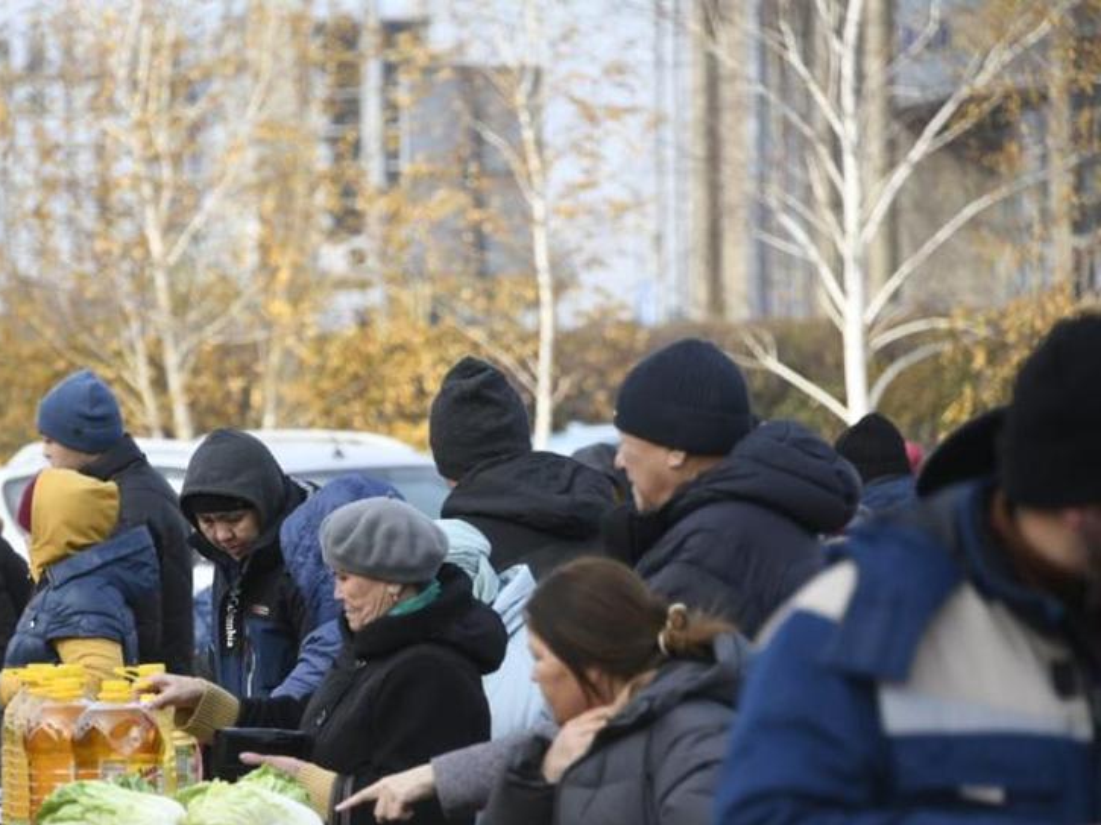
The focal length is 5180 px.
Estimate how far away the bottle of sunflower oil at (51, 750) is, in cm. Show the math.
Edge pixels: (51, 681), (35, 823)
Real span ≈ 37.3 cm
Span in the image = √((51 − 35)² + (823 − 681)²) = 143 px
Distance = focal length × real span ÷ span in the image = 5180 × 37.3 ÷ 143 = 1351.1 cm
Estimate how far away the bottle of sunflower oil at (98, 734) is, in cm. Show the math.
Edge pixels: (109, 678), (91, 778)
Real span ≈ 26.9 cm
Span in the image = √((109 − 91)² + (778 − 678)²) = 102 px
Distance = focal length × real span ÷ span in the image = 5180 × 26.9 ÷ 102 = 1366.1 cm
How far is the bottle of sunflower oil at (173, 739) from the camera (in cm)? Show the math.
Edge pixels: (153, 664), (184, 788)
Real span ≈ 35.1 cm
Span in the image = √((184 − 153)² + (788 − 664)²) = 128 px
Distance = focal length × real span ÷ span in the image = 5180 × 35.1 ÷ 128 = 1420.5 cm
